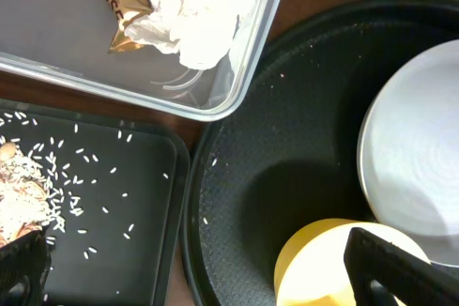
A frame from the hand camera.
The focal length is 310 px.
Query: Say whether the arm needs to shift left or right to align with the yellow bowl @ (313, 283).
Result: Right.
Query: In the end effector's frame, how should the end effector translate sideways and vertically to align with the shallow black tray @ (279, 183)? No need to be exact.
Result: Right by 0.07 metres; down by 0.08 metres.
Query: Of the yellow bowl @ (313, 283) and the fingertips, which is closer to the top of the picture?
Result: The fingertips.
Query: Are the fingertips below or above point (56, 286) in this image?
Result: Above.
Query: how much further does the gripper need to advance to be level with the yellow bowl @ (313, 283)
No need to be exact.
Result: 0.11 metres.
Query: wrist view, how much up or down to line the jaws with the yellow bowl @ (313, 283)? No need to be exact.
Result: Down by 0.15 metres.
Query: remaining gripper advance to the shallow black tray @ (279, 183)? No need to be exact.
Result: 0.15 metres.
